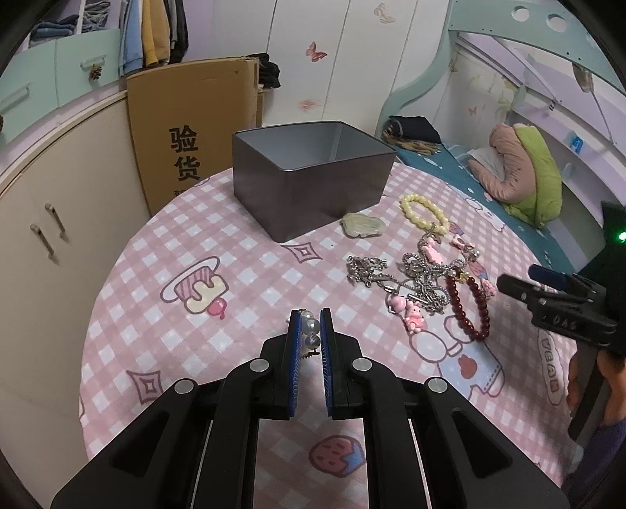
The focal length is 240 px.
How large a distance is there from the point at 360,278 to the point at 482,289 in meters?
0.14

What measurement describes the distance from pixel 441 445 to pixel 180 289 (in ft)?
0.57

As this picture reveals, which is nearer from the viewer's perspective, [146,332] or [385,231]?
[146,332]

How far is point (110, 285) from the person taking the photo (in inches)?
5.74

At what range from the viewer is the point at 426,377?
14.0 centimetres

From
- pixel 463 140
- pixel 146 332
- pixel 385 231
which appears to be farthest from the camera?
pixel 463 140

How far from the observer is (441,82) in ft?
3.65

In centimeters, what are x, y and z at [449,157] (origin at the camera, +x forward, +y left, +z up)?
(137.5, -98.8, 72.9)

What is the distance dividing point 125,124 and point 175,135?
0.21 m

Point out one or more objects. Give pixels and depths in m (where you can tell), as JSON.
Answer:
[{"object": "cardboard box", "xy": [192, 132], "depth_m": 0.664}, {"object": "pale stone pendant", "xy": [362, 224], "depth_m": 0.224}, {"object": "open grey tin box", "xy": [313, 175], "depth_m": 0.170}, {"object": "dark red bead bracelet", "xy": [470, 305]}, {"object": "yellow bead bracelet", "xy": [425, 211]}, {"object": "pink checked tablecloth", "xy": [219, 242], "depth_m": 0.194}]

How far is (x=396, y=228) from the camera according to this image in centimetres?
24.3

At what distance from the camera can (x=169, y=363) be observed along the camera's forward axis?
122 millimetres

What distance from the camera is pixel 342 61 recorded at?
1.05 metres

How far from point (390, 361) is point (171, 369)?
0.463ft

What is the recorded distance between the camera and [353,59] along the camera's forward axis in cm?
103.7

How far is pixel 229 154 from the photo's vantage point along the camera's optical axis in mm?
761

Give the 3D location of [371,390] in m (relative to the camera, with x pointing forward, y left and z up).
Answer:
(0.061, -0.018, -0.037)

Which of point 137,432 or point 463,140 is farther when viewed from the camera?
point 463,140
